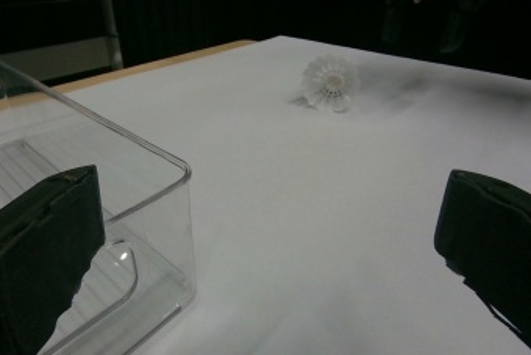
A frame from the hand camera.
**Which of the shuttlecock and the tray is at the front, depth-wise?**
For the shuttlecock versus the tray, closer to the camera is the tray.

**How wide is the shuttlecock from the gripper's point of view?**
The width across the shuttlecock works out to 6.4 cm.

